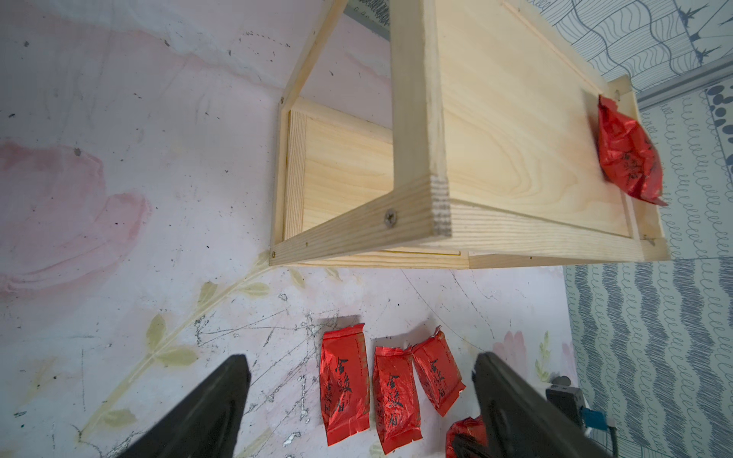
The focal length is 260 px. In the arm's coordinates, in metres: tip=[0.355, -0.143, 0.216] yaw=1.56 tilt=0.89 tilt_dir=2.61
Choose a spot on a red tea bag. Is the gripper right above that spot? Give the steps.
Red tea bag: at (344, 373)
Going straight down, the gripper lands at: (260, 325)
Error right in the picture ≈ 0.087 m
Error up in the picture ≈ -0.047 m
Picture right, in the arm's axes = (cos(yaw), sin(yaw)) = (cos(1.56), sin(1.56)) = (0.011, 1.000)
Picture up, in the arm's axes = (-sin(yaw), cos(yaw)) = (-1.000, 0.011)
Move = error right × picture right + error up × picture up = 0.087 × (0.011, 1.000) + (-0.047) × (-1.000, 0.011) = (0.048, 0.086) m
Target = tip + move = (0.355, -0.143) + (0.048, 0.086) = (0.403, -0.057) m
Distance to move = √(0.048² + 0.086²) = 0.098 m
Lined up (within 0.02 m)? 0.098 ≥ 0.02, so no
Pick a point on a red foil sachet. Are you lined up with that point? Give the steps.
Red foil sachet: at (627, 151)
Going straight down, the gripper lands at: (260, 325)
Error right in the picture ≈ 0.242 m
Error up in the picture ≈ 0.135 m
Picture right, in the arm's axes = (cos(yaw), sin(yaw)) = (cos(1.56), sin(1.56)) = (0.011, 1.000)
Picture up, in the arm's axes = (-sin(yaw), cos(yaw)) = (-1.000, 0.011)
Move = error right × picture right + error up × picture up = 0.242 × (0.011, 1.000) + 0.135 × (-1.000, 0.011) = (-0.132, 0.243) m
Target = tip + move = (0.355, -0.143) + (-0.132, 0.243) = (0.223, 0.100) m
Distance to move = √((-0.132)² + 0.243²) = 0.277 m
Lined up (within 0.02 m)? 0.277 ≥ 0.02, so no
